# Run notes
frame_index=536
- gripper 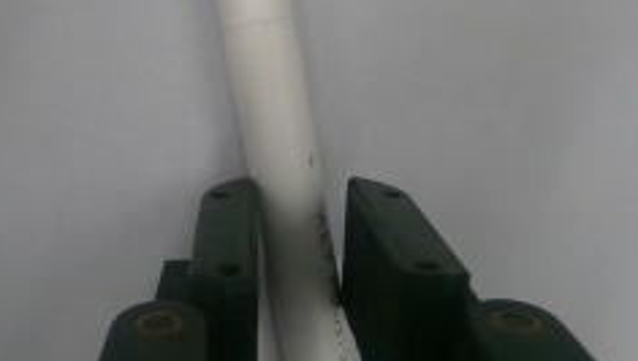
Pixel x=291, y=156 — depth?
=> 10.2 cm
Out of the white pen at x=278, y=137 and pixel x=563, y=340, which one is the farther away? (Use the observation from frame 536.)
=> The white pen at x=278, y=137
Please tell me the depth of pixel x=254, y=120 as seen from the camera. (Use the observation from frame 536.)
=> 10.3 cm
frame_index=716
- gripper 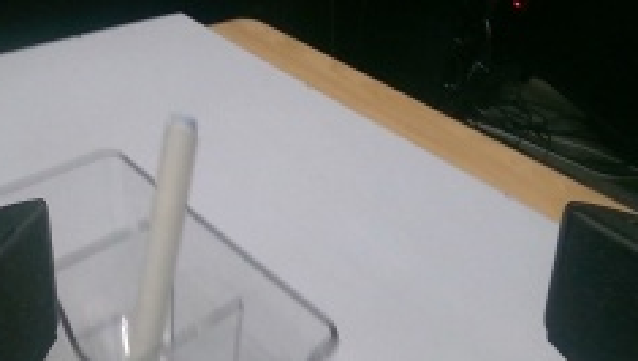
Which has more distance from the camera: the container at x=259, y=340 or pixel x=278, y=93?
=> Pixel x=278, y=93
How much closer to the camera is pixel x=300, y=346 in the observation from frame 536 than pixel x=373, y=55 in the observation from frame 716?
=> 178.0 cm
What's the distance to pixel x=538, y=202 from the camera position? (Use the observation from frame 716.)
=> 47.4 cm
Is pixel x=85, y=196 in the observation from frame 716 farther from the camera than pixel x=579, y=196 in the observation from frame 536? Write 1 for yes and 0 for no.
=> 1
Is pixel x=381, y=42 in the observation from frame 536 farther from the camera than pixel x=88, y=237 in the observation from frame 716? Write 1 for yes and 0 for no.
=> 0
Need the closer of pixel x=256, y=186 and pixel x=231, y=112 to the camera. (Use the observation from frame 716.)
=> Pixel x=256, y=186
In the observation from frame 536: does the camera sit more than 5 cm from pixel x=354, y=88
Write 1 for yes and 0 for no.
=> 1
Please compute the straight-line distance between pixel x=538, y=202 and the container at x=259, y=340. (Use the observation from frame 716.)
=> 32.8 cm
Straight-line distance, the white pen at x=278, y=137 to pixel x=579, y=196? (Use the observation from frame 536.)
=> 7.1 cm
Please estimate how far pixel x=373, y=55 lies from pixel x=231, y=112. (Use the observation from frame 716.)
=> 145.0 cm
